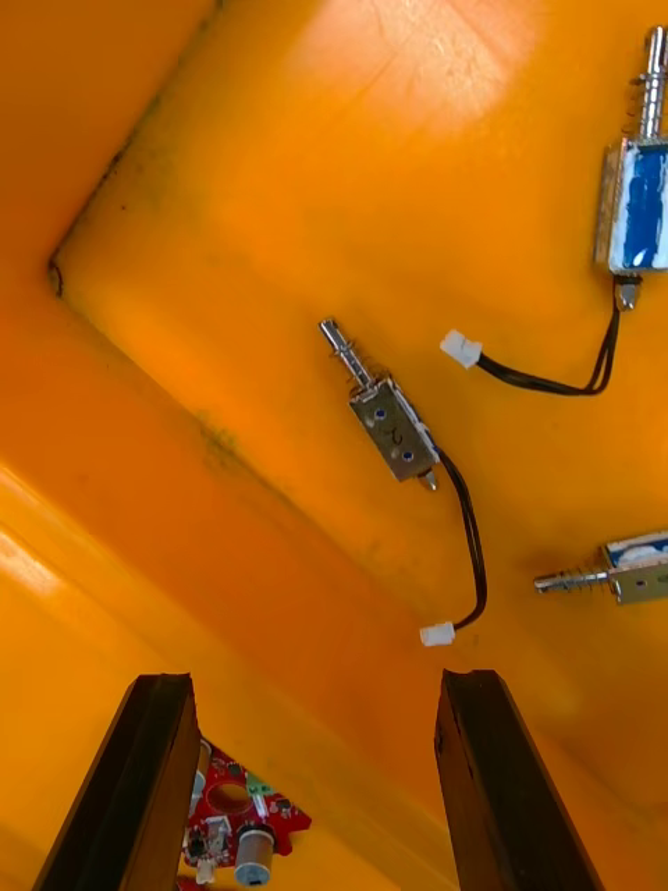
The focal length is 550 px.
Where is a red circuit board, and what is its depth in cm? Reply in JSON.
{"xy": [230, 799], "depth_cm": 24.6}
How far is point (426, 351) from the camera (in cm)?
16.3
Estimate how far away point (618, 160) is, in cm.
12.5
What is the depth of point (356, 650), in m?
0.17
